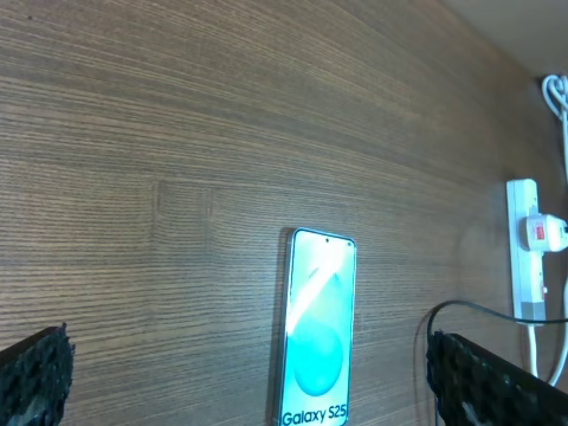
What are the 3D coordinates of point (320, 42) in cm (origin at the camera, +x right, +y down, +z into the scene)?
(3.1, -14.8, 33.5)

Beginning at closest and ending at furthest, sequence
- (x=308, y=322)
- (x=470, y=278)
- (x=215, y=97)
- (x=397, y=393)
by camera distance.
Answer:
(x=215, y=97) < (x=308, y=322) < (x=397, y=393) < (x=470, y=278)

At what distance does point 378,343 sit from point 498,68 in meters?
0.488

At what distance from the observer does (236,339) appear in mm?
249

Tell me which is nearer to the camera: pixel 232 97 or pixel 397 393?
pixel 232 97

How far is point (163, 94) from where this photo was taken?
0.761 feet

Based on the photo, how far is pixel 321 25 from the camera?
0.337 meters

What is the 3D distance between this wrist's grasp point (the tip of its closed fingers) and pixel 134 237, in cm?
14.1

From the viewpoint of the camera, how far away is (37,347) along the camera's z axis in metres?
0.078

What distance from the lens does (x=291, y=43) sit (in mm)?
311

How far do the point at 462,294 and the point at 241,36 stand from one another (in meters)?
0.369

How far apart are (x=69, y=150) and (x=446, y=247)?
391mm

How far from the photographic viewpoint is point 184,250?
230 mm

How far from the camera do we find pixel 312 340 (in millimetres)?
281

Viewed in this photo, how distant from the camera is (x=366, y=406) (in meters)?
0.327

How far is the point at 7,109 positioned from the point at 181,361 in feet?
0.536

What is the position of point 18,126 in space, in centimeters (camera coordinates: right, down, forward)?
(-13.1, -4.3, 17.9)

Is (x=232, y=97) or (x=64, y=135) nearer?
(x=64, y=135)

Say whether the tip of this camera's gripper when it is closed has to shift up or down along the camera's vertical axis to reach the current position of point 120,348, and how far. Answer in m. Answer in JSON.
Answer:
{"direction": "down", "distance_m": 0.039}

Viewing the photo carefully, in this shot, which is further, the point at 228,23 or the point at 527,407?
the point at 228,23

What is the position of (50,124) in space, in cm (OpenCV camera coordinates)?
(-12.0, -4.5, 18.8)

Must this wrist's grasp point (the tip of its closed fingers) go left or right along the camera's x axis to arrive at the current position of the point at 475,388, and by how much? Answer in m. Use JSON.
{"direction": "right", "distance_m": 0.048}

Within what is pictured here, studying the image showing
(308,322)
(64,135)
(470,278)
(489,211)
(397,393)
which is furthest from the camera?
(489,211)

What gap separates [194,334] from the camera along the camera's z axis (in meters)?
0.230

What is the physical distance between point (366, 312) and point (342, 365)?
0.185 ft

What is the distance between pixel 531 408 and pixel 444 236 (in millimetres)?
398

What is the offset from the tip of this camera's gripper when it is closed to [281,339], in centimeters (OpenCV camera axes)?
(0.5, 5.5, 17.6)
